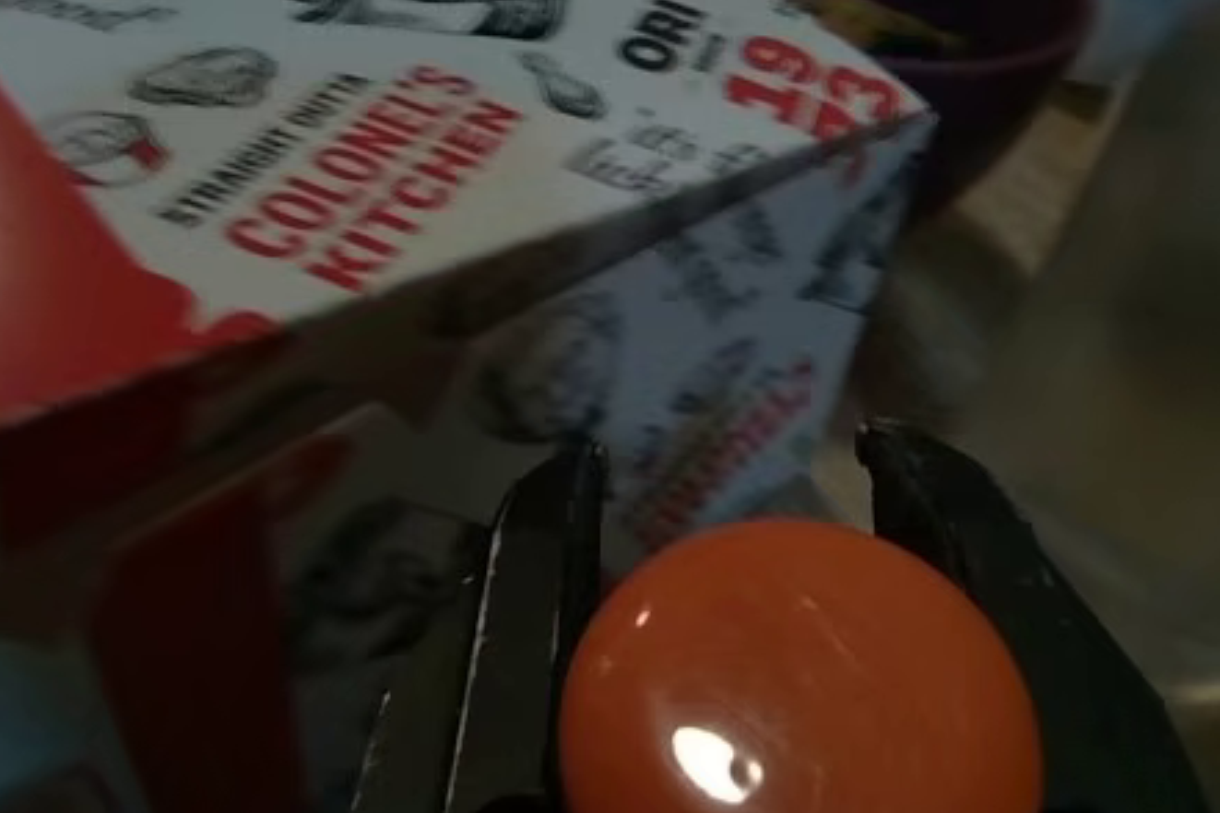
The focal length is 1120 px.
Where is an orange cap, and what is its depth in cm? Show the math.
Location: (803, 736)
Opposite edges: (560, 742), (1036, 742)
Span in pixels = 1036 − 560 = 476 px
Actual span ≈ 2.6 cm
Depth = focal length × actual span / span in pixels = 1120 × 2.6 / 476 = 6.1 cm
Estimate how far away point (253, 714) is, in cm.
12.7
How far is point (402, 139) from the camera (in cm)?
12.4
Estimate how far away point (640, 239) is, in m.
0.127
